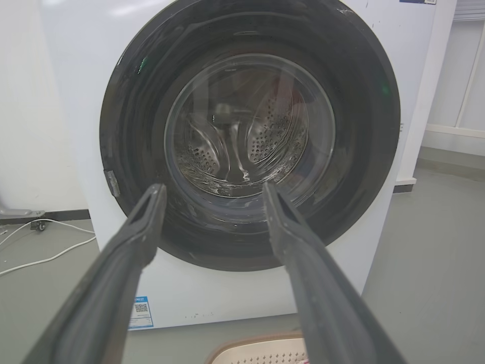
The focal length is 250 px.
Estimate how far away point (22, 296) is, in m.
0.77
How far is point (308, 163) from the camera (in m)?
0.51
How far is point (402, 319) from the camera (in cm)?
64.0
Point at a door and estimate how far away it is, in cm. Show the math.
Pixel: (361, 126)
Opposite edges: (99, 135), (398, 135)
Apparent size = 398 - 99 = 299 px
Real size ~ 48.6 cm
Distance = focal length * real size / apparent size = 250 * 48.6 / 299 = 40.6 cm
